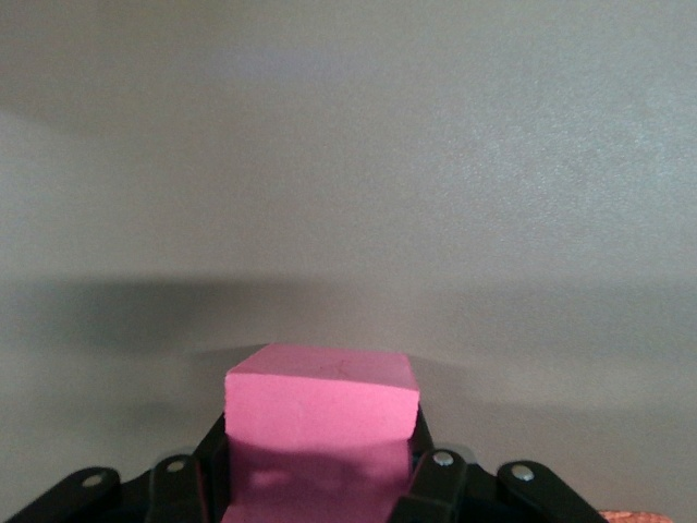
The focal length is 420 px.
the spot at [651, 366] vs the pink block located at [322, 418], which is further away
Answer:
The spot at [651, 366].
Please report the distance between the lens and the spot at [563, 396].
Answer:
Approximately 18.0 centimetres.
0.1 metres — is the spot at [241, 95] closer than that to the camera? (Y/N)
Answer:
N.
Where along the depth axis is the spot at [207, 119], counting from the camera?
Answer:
Approximately 18.1 centimetres.
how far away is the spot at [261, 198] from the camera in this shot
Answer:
Approximately 18.3 centimetres.
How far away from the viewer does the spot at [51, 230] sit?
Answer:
Approximately 19.0 centimetres.
